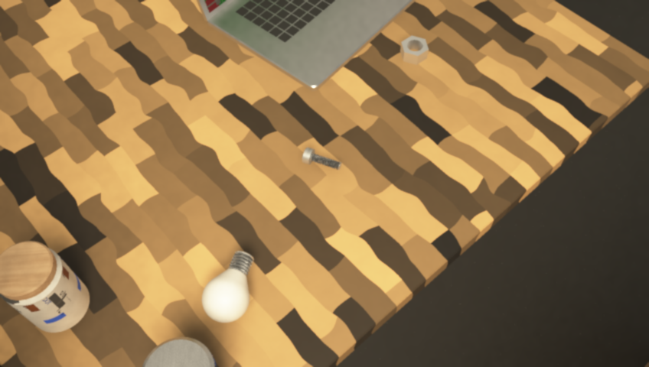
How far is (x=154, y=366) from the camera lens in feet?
1.994

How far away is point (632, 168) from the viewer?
1629 millimetres

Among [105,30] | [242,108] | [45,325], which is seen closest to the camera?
[45,325]

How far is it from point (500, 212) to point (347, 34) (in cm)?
38.1

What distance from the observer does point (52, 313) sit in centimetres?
69.4

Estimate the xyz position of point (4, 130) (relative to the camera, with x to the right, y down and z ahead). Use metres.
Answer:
(-0.474, -0.079, 0.908)

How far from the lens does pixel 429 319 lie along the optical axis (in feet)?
4.652

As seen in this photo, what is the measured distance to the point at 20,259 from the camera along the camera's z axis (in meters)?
0.666

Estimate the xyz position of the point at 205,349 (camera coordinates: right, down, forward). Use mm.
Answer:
(-120, 168, 617)

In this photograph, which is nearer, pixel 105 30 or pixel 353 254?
pixel 353 254

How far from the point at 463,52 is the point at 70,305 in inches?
26.69

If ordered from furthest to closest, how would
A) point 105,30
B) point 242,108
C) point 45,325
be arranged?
point 105,30
point 242,108
point 45,325

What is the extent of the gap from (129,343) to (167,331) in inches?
1.83

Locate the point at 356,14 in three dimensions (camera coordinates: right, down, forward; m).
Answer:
(0.052, -0.278, 1.008)

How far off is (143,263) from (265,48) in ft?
1.285

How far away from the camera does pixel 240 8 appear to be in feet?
3.347

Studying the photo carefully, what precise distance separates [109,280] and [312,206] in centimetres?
27.8

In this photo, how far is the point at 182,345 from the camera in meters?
0.618

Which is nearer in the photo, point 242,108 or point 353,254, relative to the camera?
point 353,254

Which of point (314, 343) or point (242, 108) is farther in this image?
point (242, 108)

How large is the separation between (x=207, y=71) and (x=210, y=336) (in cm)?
42.9

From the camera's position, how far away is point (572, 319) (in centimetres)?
141.1

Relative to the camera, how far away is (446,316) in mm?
1421
